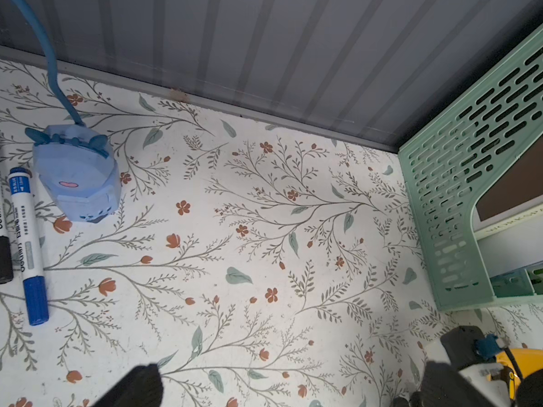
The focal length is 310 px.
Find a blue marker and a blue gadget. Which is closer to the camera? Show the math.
Blue marker: pixel (18, 178), depth: about 29.0 cm
Blue gadget: pixel (73, 157), depth: about 24.1 cm
Comparison: 24.1 < 29.0
Closer to the camera: blue gadget
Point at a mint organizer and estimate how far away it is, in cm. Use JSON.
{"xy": [462, 151], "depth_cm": 41.8}
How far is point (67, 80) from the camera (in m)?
0.361
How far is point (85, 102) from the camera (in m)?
0.359
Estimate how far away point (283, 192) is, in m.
0.415
